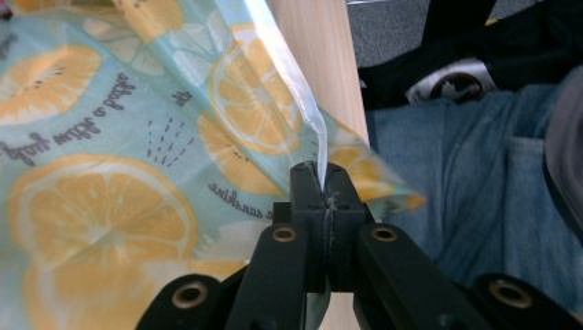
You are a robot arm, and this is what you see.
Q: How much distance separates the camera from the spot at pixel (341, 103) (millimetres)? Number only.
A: 188
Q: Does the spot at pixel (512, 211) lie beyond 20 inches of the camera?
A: No
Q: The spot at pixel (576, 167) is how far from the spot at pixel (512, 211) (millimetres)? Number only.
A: 38
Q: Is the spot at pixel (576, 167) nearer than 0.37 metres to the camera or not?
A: Yes
